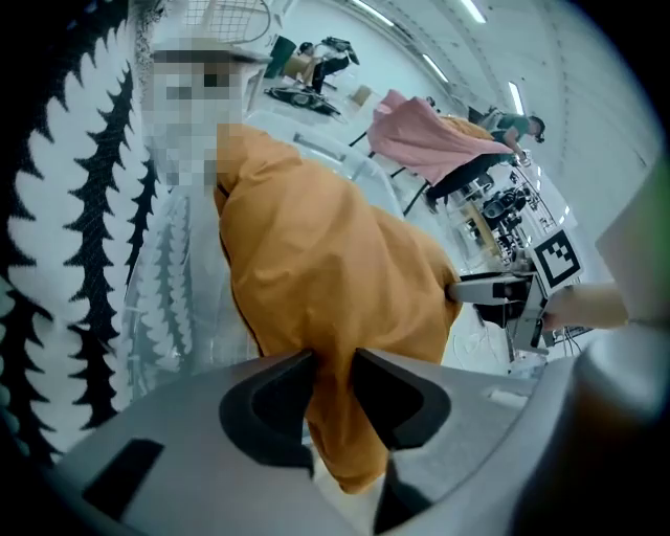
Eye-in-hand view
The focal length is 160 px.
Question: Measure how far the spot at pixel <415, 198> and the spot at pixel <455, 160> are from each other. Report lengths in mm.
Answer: About 405 millimetres, straight-line.

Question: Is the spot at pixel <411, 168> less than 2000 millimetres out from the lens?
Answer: Yes

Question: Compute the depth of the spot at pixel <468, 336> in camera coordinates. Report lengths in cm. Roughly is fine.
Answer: 101 centimetres or so.

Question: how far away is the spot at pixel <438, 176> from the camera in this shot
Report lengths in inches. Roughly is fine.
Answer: The spot at pixel <438, 176> sits about 33 inches away.

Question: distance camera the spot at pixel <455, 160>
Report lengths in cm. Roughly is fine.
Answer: Depth: 70 centimetres.

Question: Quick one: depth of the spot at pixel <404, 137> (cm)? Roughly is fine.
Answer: About 67 centimetres from the camera.

